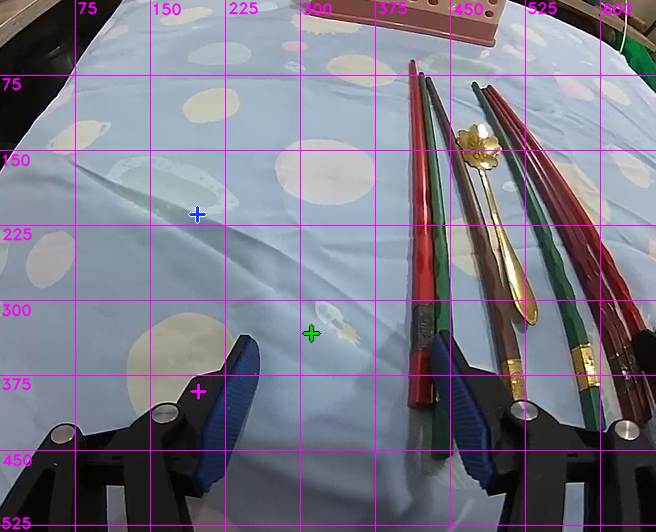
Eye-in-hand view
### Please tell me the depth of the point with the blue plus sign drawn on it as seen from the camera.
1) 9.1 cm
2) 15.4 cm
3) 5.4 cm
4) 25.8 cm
2

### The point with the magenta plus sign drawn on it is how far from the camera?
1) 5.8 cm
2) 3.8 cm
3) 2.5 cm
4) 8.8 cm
4

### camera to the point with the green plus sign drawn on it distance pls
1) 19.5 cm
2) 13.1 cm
2

